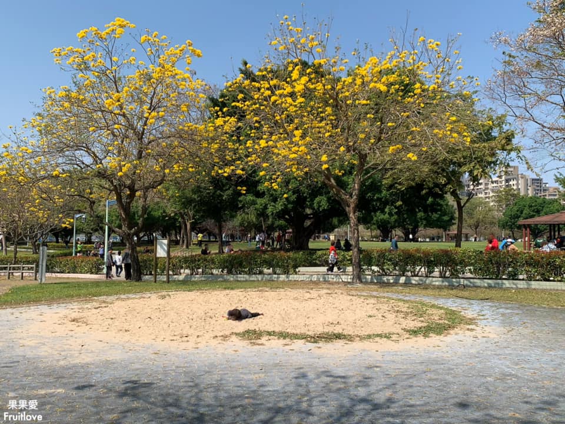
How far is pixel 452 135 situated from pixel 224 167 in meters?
7.94

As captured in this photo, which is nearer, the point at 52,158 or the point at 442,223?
the point at 52,158

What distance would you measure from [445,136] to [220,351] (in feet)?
32.7

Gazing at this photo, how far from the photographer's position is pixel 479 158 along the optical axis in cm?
2161

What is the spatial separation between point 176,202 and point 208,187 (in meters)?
2.79

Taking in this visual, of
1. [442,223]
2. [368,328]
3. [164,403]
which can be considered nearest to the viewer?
[164,403]

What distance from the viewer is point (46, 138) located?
15.4 m

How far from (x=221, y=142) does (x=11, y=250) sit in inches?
1987

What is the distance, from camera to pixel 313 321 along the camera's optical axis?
846 centimetres

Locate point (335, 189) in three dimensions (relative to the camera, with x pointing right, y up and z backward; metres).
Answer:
(1.83, 0.76, -15.91)

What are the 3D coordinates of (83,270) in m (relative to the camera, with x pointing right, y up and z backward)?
(-10.26, -3.02, -23.81)

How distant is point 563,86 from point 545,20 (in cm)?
243

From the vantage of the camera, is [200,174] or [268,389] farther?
[200,174]

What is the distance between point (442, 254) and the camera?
55.4 ft

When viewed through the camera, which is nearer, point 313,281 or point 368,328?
point 368,328

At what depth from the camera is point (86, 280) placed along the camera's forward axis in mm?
20203

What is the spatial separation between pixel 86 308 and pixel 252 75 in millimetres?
13584

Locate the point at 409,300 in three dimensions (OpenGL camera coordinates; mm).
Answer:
(3055, -2134, -11133)

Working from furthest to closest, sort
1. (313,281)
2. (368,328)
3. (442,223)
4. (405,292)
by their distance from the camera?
(442,223), (313,281), (405,292), (368,328)

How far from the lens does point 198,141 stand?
16219mm

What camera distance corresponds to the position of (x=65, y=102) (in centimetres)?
1486

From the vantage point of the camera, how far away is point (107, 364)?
582 cm

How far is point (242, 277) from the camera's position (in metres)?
18.3
